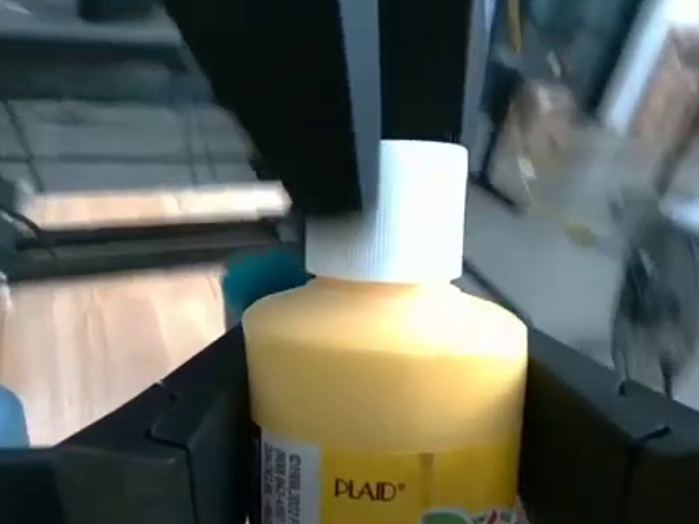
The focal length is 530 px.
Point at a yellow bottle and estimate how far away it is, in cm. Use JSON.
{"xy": [388, 357], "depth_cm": 7.1}
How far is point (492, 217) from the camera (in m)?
2.945
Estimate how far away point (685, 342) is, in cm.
149.4
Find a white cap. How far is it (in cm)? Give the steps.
Position in the image: (391, 244)
Opposite edges: (382, 282), (389, 141)
Apparent span = sqrt((389 - 382)^2 + (282 - 141)^2) = 141 px
Actual span: about 2.1 cm
Depth = focal length * actual span / apparent span = 530 * 2.1 / 141 = 7.9 cm
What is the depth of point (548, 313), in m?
2.179
